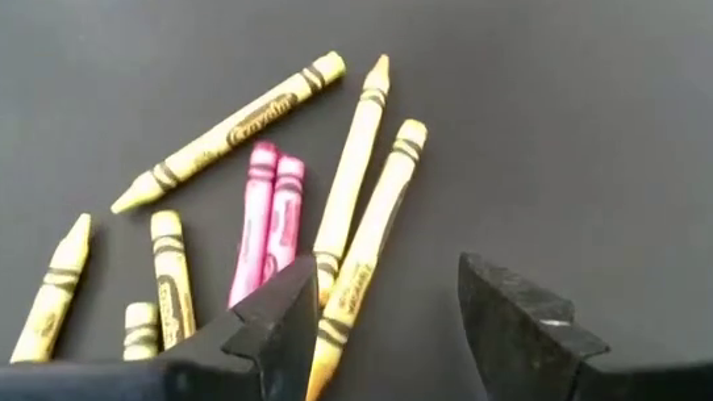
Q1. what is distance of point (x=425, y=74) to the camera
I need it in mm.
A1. 159 millimetres

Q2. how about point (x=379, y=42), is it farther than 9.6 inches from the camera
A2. No

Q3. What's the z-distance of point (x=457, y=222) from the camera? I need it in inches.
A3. 5.2 inches

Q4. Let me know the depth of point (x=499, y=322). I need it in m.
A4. 0.084 metres

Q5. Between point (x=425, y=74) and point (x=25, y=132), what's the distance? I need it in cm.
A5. 15.2 centimetres

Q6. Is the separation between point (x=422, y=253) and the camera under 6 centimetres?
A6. No

